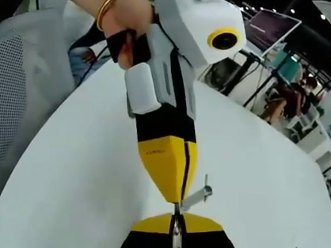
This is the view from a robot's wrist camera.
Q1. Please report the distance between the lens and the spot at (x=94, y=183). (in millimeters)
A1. ~193 millimeters.

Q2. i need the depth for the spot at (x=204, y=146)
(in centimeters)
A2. ~32.7 centimeters.

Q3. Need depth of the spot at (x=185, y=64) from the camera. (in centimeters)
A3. ~16.1 centimeters.

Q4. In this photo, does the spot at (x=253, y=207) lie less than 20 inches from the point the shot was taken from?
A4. Yes.

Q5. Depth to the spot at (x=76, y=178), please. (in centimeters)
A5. ~18.6 centimeters.

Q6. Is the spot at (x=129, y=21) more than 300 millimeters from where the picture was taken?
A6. No.

